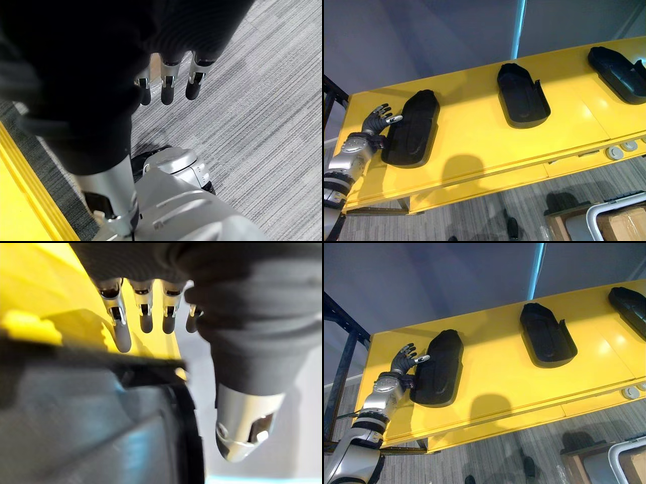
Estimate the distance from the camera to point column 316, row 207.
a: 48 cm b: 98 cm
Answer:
a
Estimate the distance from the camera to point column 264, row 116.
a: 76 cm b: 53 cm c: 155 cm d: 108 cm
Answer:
b
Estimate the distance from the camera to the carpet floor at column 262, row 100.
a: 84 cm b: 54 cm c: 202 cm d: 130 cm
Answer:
b
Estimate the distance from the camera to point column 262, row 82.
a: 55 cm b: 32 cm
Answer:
a
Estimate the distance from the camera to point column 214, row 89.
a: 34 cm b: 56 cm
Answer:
b
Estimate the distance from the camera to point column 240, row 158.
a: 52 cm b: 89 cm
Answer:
a
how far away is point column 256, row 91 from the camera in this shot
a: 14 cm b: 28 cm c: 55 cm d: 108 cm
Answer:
c
